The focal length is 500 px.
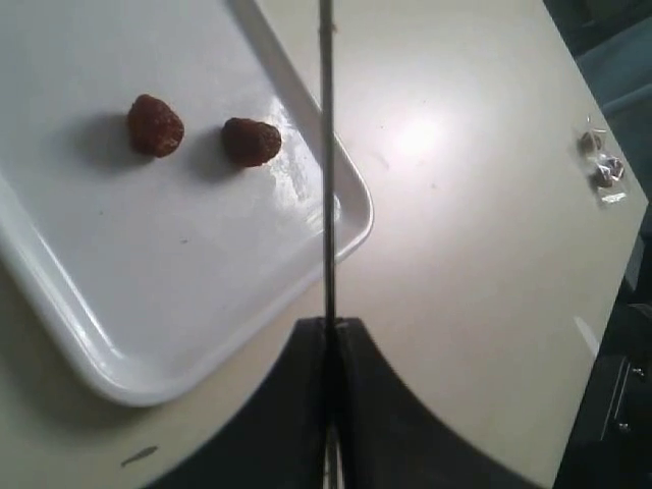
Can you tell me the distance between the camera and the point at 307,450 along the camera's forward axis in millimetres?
66

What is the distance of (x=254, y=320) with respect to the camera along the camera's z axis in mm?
239

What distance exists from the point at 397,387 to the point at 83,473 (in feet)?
0.489

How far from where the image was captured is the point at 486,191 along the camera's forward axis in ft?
1.433

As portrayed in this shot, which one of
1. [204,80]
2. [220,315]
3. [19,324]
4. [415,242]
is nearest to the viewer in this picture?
[19,324]

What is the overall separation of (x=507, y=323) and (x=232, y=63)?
27.8 centimetres

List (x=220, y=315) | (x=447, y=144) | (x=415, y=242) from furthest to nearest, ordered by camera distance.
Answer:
(x=447, y=144)
(x=415, y=242)
(x=220, y=315)

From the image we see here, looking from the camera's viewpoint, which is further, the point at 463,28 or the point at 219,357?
the point at 463,28

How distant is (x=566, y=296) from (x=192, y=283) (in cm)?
37.6

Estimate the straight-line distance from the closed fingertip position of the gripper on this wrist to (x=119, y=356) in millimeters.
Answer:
115

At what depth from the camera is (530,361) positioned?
1.294 ft

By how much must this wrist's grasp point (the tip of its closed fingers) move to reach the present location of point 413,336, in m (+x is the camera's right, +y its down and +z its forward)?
(0.054, 0.040, 0.197)

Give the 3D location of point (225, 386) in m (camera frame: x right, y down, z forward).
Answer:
(-0.044, 0.074, 0.225)

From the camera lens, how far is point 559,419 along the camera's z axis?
39.5cm

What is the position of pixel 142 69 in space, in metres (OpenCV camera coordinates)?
(-0.089, -0.074, 0.246)

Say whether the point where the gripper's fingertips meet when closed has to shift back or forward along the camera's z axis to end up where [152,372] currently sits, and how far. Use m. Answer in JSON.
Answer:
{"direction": "forward", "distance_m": 0.084}

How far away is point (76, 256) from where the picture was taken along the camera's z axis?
20.0 centimetres

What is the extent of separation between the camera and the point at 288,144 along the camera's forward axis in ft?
0.973

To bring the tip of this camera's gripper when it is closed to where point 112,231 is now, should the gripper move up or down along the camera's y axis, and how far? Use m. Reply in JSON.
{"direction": "up", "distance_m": 0.028}

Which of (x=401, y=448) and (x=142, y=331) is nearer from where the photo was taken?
(x=401, y=448)

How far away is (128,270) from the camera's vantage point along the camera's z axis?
21.1cm

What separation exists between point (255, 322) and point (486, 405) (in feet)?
0.628

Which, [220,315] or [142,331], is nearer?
[142,331]

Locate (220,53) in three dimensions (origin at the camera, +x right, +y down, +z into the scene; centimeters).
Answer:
(-5.8, -9.5, 28.3)

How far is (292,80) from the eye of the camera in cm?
31.1

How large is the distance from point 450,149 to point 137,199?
0.911 ft

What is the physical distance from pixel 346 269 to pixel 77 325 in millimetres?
152
